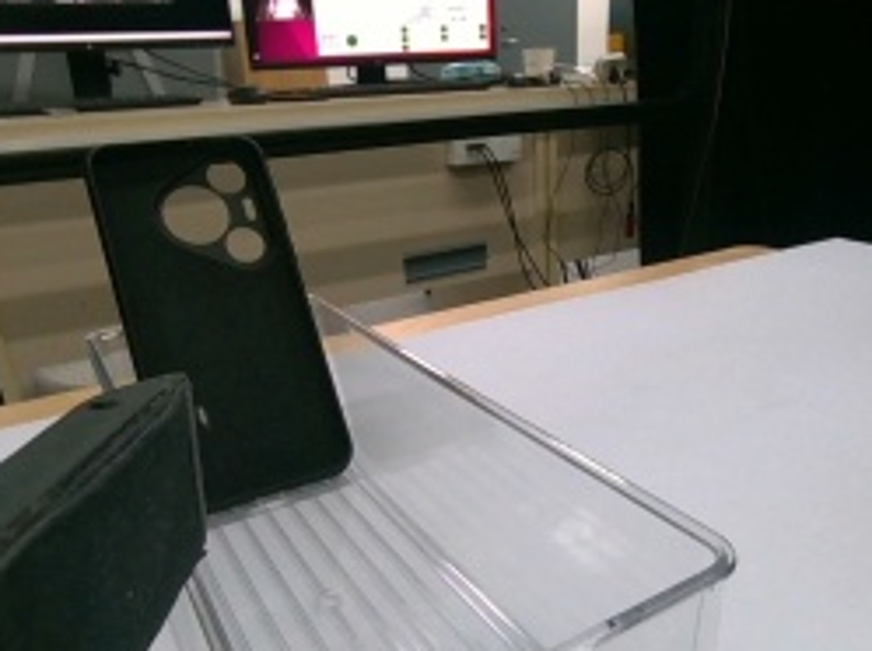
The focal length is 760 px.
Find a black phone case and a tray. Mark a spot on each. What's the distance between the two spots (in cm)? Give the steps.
Black phone case: at (190, 222), depth ≈ 34.5 cm
Tray: at (453, 600), depth ≈ 25.9 cm
Difference in the image plane ≈ 18.9 cm
Depth difference = 34.5 - 25.9 = 8.6 cm
Distance = √(difference in the image plane² + depth difference²) = √(18.9² + 8.6²) = 20.8 cm
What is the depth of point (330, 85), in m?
1.866
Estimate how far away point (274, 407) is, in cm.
33.1
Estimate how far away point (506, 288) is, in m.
1.827
